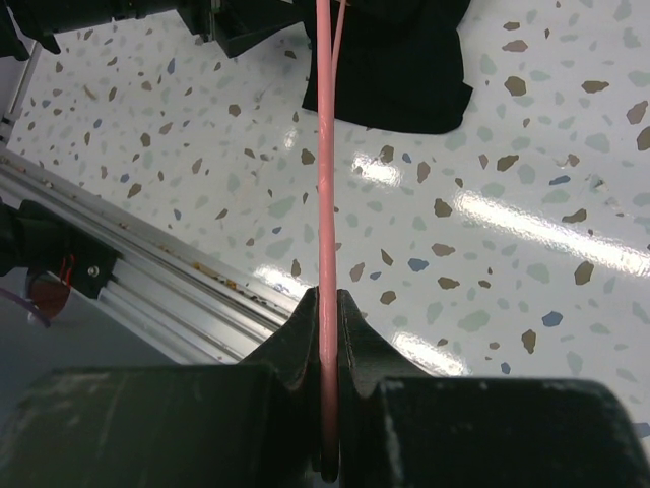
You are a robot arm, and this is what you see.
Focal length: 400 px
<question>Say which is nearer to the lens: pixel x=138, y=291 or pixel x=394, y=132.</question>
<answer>pixel x=394, y=132</answer>
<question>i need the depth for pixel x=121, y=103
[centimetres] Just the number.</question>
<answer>53.6</answer>
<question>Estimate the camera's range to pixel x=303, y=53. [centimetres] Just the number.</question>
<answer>44.2</answer>
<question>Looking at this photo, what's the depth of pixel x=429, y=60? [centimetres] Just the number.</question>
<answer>36.9</answer>
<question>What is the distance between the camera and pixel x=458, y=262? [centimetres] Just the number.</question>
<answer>36.5</answer>
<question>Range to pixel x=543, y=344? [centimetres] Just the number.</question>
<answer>33.5</answer>
